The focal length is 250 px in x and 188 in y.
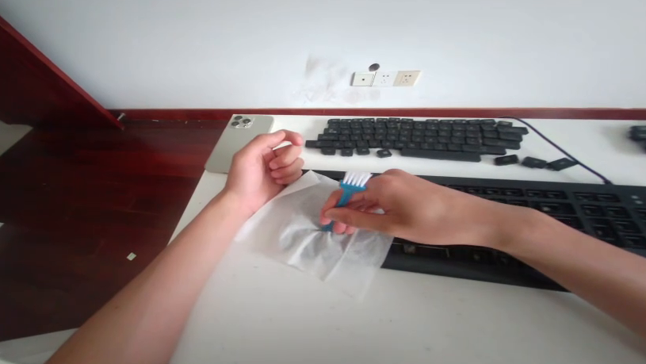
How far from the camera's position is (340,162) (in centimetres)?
36.6

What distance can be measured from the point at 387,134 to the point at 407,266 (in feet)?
0.778

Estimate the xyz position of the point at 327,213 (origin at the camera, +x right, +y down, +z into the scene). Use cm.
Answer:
(0.2, 4.2, 25.6)

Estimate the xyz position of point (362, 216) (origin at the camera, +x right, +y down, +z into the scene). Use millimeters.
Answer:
(33, 41, 236)

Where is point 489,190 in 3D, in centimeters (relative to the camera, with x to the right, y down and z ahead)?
(18.4, 1.2, 33.7)

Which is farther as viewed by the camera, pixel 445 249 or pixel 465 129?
pixel 465 129

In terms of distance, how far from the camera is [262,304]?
0.252 m

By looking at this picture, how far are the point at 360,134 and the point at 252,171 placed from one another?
0.204m

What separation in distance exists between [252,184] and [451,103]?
1.307 m

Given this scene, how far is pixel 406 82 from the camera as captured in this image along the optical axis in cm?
117.2

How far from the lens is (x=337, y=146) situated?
0.378 m

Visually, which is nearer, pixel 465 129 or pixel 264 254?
pixel 264 254

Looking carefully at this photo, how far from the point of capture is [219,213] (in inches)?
9.94

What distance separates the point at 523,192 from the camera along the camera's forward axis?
0.335m

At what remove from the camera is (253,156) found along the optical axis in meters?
0.254

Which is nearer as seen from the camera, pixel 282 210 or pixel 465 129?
pixel 282 210

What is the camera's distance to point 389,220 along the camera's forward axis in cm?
22.7

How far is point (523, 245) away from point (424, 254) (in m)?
0.096

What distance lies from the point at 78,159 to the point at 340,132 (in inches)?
72.37

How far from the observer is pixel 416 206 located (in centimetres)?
22.0

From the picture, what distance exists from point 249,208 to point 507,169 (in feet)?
1.071
